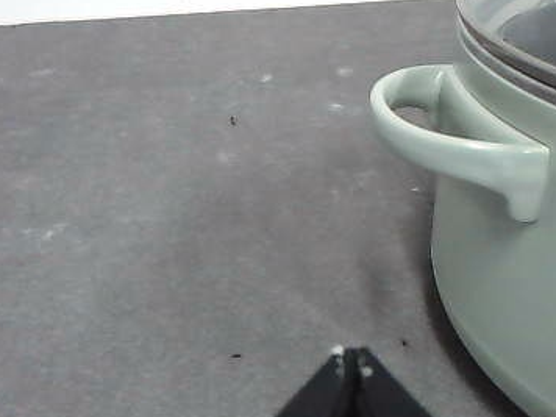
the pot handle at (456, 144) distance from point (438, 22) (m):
0.522
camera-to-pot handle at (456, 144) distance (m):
0.201
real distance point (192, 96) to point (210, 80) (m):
0.032
